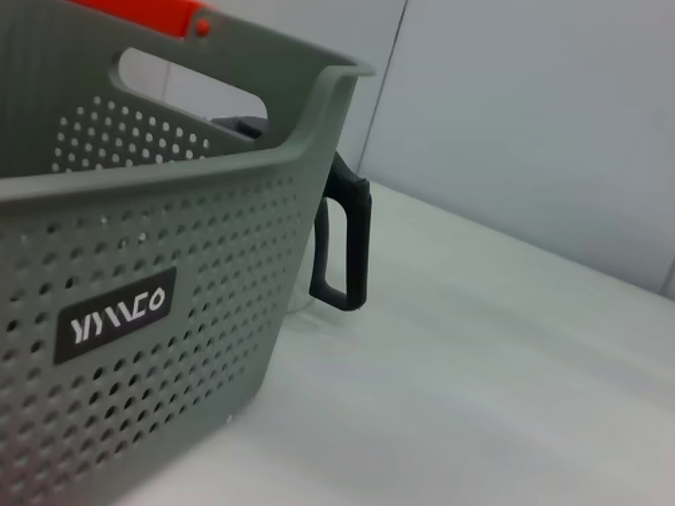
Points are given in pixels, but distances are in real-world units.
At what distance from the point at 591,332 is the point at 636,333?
5.8cm

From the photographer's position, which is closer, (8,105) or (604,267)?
(8,105)

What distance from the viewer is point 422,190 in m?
1.01

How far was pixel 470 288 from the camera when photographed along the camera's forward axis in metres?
0.74

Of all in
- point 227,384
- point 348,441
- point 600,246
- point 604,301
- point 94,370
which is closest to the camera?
point 94,370

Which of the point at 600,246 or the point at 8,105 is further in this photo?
the point at 600,246

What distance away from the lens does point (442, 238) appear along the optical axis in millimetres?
866

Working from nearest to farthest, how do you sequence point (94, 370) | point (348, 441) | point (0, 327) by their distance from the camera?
point (0, 327)
point (94, 370)
point (348, 441)

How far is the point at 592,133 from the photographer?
2.945 ft

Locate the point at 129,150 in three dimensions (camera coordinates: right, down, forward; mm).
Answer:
(-127, -63, 504)

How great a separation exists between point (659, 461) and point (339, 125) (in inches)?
12.47

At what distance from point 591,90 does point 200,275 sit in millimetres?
675

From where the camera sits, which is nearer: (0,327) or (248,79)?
(0,327)

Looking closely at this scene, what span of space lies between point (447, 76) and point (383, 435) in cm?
60.0

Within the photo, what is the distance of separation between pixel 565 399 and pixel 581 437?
49mm

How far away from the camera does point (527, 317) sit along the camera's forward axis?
0.71 m

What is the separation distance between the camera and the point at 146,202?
278 mm

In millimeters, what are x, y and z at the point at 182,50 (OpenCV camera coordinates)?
(-90, -118, 478)

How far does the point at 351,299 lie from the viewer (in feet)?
1.85

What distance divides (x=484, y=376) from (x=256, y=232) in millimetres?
270

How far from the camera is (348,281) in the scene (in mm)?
563

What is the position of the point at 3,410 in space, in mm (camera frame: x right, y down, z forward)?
(-106, 50, 262)

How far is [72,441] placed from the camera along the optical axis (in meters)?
0.30
